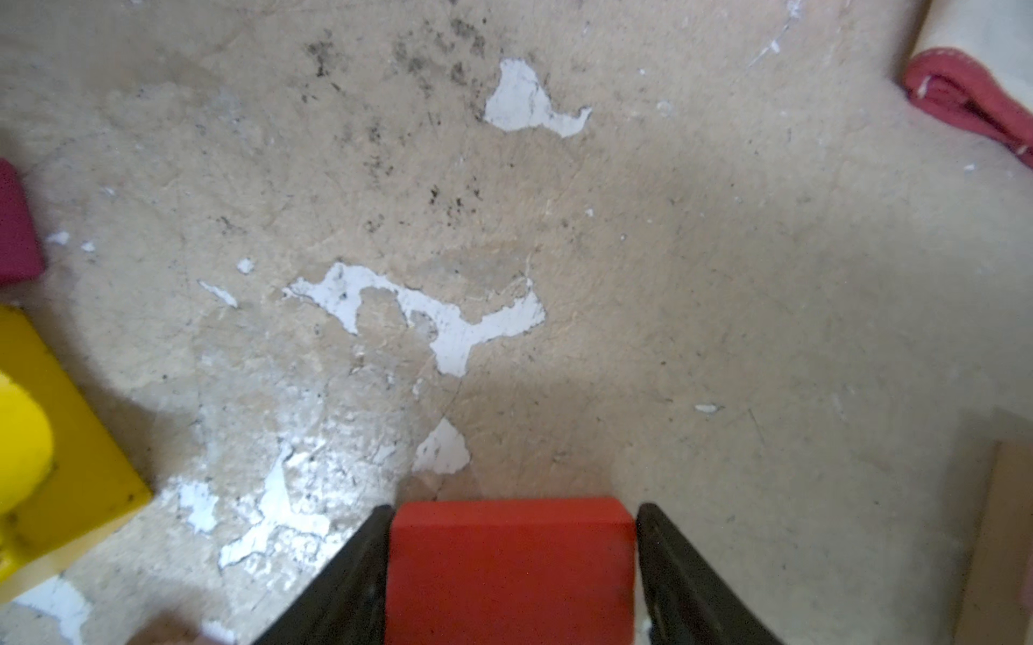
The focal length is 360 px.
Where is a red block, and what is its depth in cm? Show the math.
Pixel: (500, 572)
Edge pixels: (388, 571), (634, 571)
Size in the image = 634 - 388 = 246 px
Physical size ≈ 5.6 cm
Distance = focal length · physical size / size in the image = 360 · 5.6 / 246 = 8.2 cm
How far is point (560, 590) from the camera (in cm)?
8.1
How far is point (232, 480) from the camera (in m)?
0.10
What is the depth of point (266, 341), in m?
0.10
